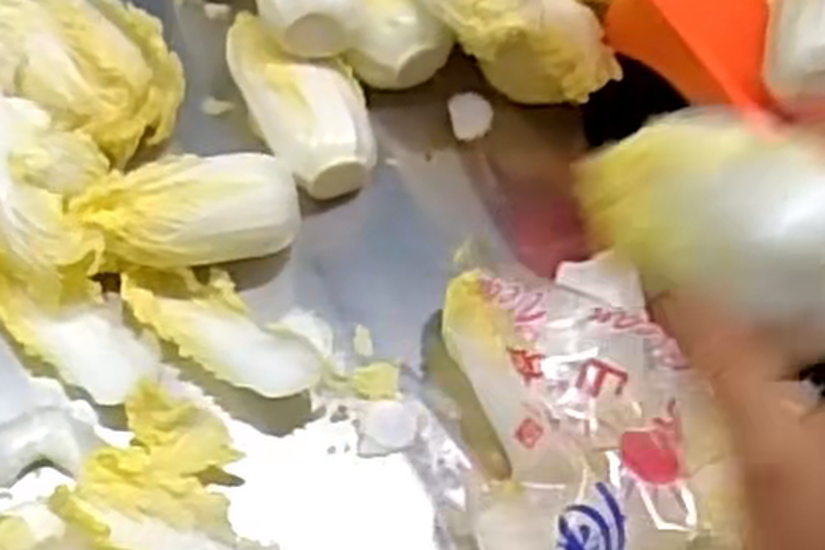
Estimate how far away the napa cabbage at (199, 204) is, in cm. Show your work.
Opposite edges: (72, 214), (297, 188)
Physical size ≈ 11.1 cm
Size in the image = √((297 - 72)² + (214 - 188)²) = 226 px
Focal length ≈ 1180 px
Depth = focal length · physical size / size in the image = 1180 · 11.1 / 226 = 58.0 cm
